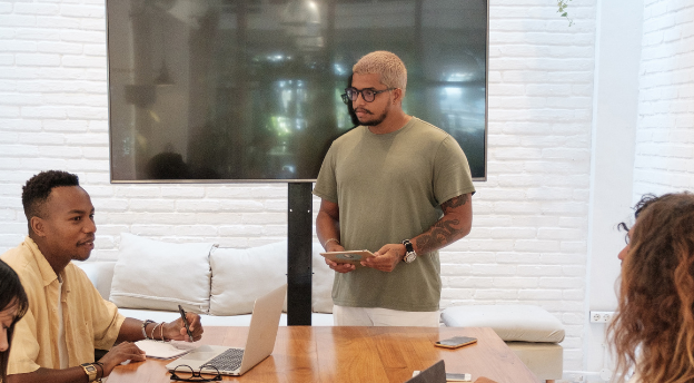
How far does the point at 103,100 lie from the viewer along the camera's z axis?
4838 mm

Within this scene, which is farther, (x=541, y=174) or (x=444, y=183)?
(x=541, y=174)

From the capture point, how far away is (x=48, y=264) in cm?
246

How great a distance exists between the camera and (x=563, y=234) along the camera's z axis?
5091 millimetres

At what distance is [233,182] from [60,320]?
1220 mm

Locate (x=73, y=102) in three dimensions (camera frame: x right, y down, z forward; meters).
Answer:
(-1.58, -0.51, 4.84)

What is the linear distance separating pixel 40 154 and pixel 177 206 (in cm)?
85

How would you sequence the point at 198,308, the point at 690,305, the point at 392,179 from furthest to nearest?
the point at 198,308 > the point at 392,179 > the point at 690,305

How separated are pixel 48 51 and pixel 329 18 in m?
2.02

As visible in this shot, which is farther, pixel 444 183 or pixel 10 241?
pixel 10 241

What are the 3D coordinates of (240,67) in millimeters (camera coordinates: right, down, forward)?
(-449, -524, 3587)

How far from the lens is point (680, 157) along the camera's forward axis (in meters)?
4.44

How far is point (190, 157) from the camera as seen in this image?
3.60m

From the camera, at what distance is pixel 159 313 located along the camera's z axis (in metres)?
4.49

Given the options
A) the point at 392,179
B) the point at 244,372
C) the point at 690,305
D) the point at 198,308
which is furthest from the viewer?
the point at 198,308

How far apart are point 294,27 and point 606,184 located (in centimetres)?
224

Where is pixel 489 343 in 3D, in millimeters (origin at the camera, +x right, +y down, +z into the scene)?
(468, 501, 2861)

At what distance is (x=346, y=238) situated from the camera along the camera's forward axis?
3.44 m

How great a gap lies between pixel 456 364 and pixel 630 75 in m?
2.86

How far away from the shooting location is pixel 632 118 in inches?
193

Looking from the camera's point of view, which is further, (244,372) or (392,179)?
(392,179)

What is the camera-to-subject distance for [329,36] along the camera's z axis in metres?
3.61

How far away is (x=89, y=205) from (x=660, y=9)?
3.36 metres
